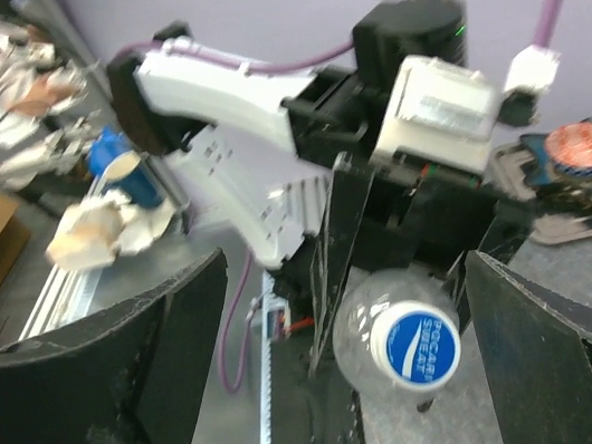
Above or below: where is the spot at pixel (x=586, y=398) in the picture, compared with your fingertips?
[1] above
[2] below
[2]
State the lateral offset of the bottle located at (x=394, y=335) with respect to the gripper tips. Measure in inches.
right: 0.7 inches
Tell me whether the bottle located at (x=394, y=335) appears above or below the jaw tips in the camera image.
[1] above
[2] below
[2]
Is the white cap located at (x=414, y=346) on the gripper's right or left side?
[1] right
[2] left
[1]
